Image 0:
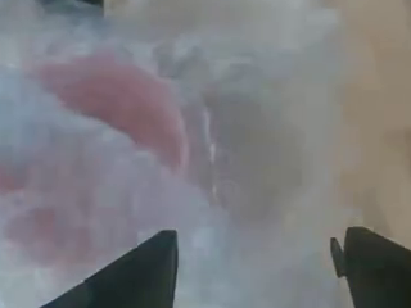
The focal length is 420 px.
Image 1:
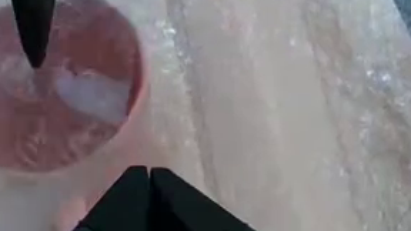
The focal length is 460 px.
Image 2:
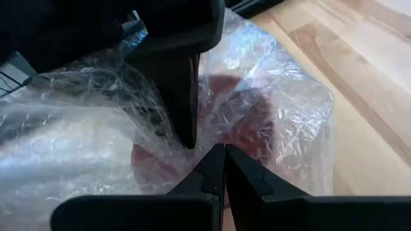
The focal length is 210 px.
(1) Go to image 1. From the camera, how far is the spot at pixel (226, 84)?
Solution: 29.7 cm.
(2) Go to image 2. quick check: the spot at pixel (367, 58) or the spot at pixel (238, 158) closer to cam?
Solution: The spot at pixel (238, 158).
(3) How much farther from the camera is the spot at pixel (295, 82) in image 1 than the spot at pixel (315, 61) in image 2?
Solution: 4.5 cm.
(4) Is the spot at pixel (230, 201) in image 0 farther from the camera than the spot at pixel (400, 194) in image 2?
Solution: Yes.
